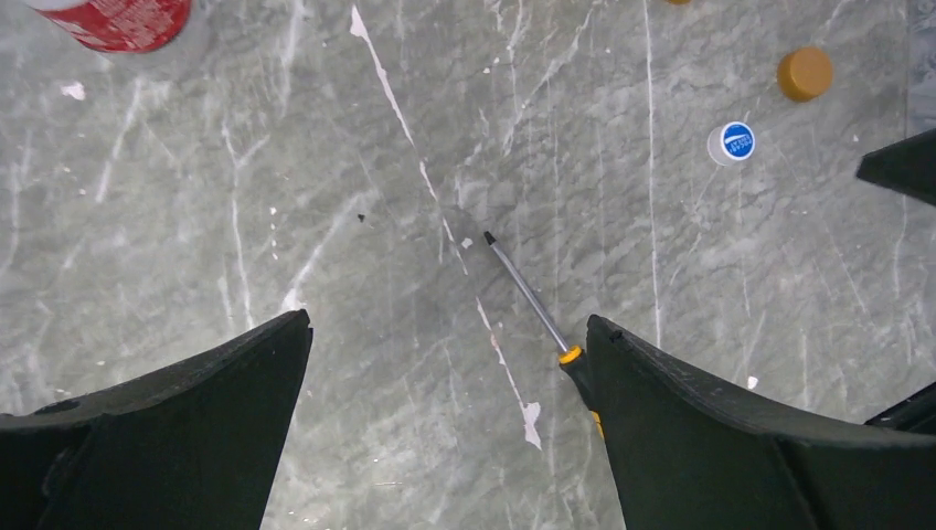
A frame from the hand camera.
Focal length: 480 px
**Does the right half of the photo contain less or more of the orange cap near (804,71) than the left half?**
more

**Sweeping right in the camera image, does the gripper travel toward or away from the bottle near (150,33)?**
away from

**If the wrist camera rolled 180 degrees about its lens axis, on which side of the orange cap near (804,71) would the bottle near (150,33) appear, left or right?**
right

